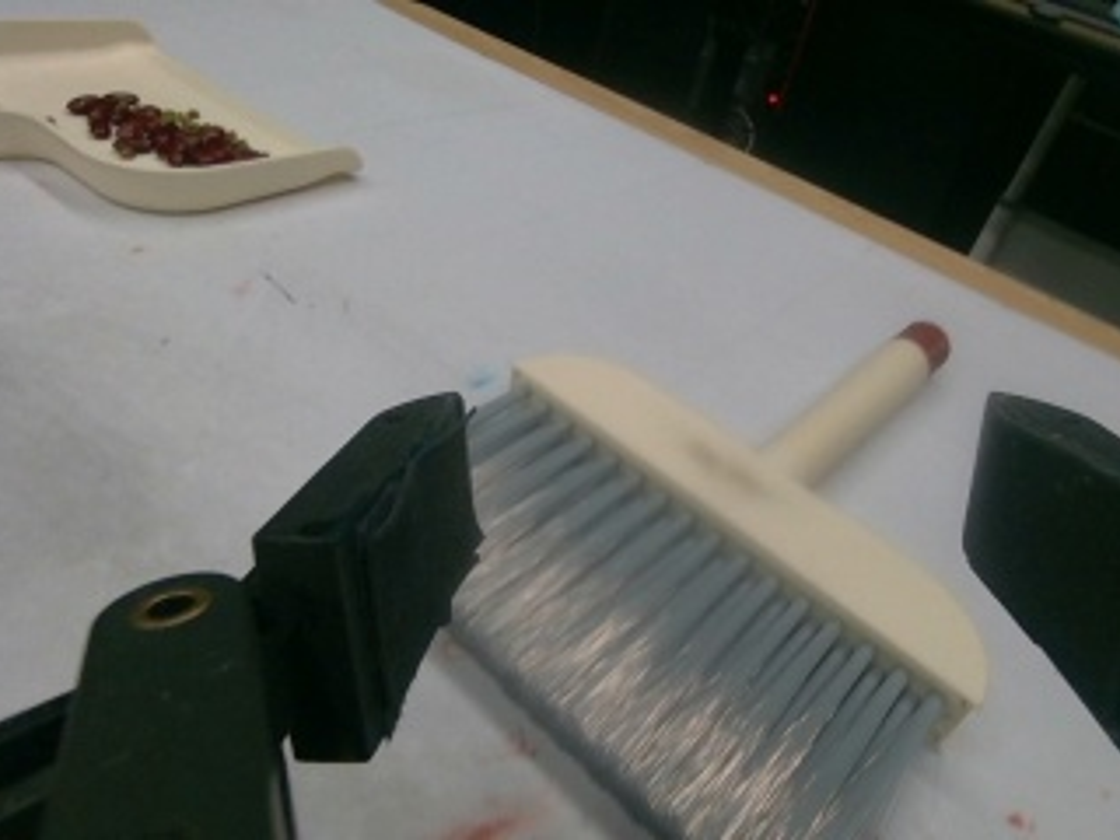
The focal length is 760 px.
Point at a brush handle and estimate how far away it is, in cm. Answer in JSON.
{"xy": [813, 446], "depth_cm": 25.0}
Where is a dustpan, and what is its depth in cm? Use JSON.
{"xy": [26, 64], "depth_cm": 37.0}
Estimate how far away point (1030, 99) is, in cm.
146.2
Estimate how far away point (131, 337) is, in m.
0.239
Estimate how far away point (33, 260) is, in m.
0.257
